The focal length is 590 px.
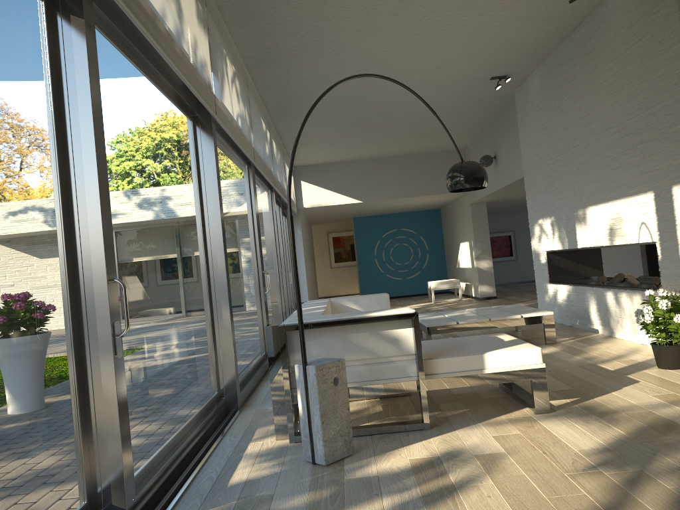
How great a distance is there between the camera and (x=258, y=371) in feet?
16.8

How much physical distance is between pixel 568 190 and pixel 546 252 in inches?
45.0

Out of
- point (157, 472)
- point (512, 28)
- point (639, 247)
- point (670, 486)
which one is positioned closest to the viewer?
point (670, 486)

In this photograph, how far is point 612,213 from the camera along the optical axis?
5430mm

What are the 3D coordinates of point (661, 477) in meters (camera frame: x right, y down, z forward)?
(1.24, 0.89, 2.27)

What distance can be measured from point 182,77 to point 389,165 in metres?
8.81

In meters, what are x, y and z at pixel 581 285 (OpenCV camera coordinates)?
(2.60, 0.41, 6.34)

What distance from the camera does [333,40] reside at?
18.0ft

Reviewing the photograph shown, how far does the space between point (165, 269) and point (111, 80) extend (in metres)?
1.02

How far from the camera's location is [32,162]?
205 centimetres

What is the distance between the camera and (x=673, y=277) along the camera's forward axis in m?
4.55

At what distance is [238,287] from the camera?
15.8 feet

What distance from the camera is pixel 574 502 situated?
83.7 inches

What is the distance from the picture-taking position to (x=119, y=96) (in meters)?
2.72

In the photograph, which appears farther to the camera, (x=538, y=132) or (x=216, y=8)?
(x=538, y=132)

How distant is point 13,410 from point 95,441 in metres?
0.52

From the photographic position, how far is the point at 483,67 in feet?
22.2

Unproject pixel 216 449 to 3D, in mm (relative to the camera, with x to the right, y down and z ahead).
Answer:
(-681, 1113, 3237)

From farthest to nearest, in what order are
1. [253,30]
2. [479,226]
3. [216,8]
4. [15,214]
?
1. [479,226]
2. [253,30]
3. [216,8]
4. [15,214]

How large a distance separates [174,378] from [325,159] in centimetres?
862

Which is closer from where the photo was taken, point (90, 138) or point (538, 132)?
point (90, 138)

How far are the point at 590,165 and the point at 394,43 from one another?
2271 millimetres
